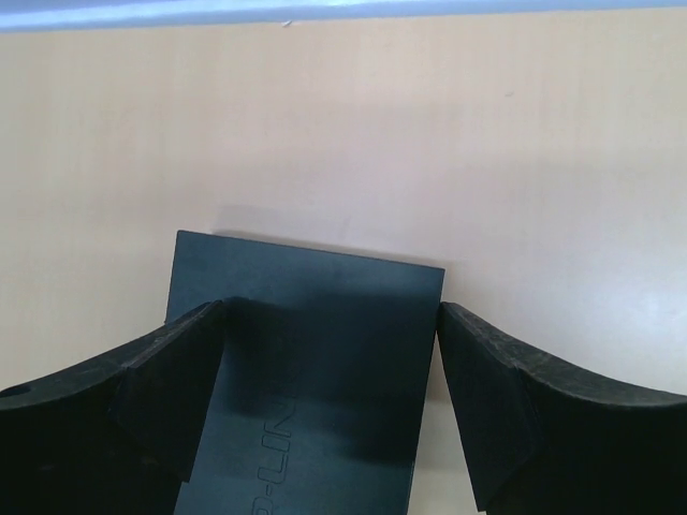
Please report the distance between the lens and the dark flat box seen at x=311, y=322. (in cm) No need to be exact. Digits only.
15
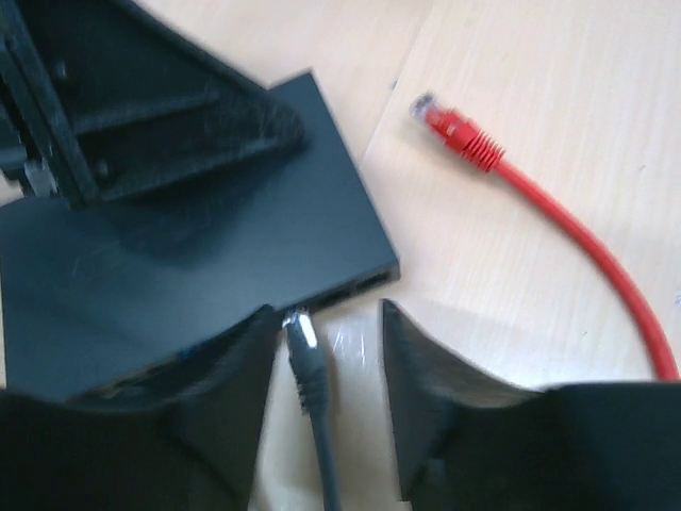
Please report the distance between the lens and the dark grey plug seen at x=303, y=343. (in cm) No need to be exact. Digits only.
16
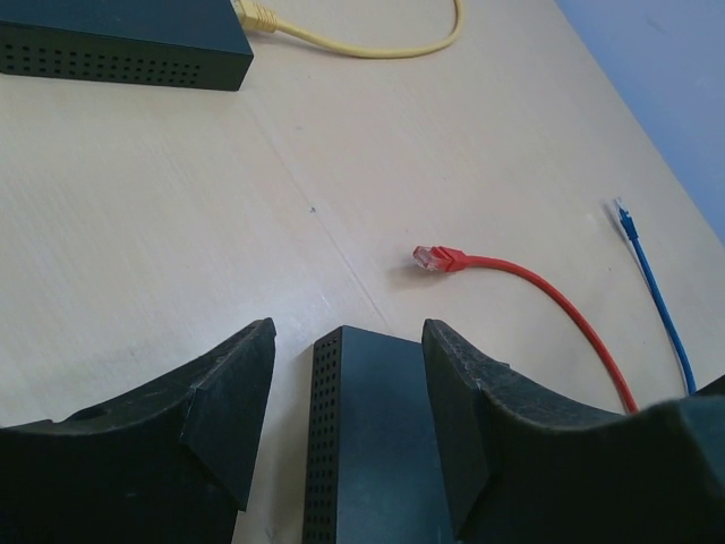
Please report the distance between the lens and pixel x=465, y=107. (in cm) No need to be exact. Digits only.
36
